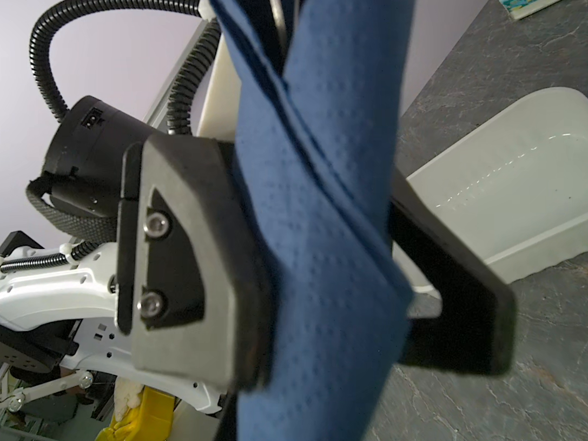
Question: Does the end effector need a leftward or rightward shift to align with the white tray near (537, 180)? Answer in a sentence.
Answer: For the white tray near (537, 180), it's right.

Question: Along the gripper's forward direction, how far do the fingertips have left to the white tray near (537, 180)? Tell me briefly.
Answer: Looks like 0.306 metres.

